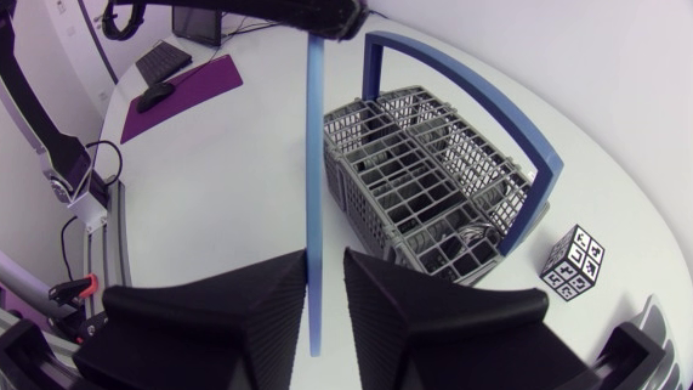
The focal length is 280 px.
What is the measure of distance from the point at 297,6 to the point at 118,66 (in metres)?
2.887

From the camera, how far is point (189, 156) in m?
0.448

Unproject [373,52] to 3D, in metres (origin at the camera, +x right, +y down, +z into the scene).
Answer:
(0.028, -0.139, 0.246)

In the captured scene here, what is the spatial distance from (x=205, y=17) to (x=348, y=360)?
3.427 feet

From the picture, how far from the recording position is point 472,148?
0.265 meters

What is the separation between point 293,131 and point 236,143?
4.14 inches

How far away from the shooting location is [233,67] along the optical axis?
2.119ft

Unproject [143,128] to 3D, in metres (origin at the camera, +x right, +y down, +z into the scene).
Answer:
(-0.489, -0.158, 0.523)

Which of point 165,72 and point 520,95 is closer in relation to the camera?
point 520,95

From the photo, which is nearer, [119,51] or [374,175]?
[374,175]

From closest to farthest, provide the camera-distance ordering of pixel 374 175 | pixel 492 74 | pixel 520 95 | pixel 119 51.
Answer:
1. pixel 374 175
2. pixel 520 95
3. pixel 492 74
4. pixel 119 51

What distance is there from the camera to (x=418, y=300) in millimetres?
51

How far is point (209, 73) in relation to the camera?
25.44 inches

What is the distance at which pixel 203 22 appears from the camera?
0.748 meters

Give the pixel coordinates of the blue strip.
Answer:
(314,160)

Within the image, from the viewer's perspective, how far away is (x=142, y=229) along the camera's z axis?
0.356 metres

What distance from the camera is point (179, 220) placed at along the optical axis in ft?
1.192

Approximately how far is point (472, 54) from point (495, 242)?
25.55 inches
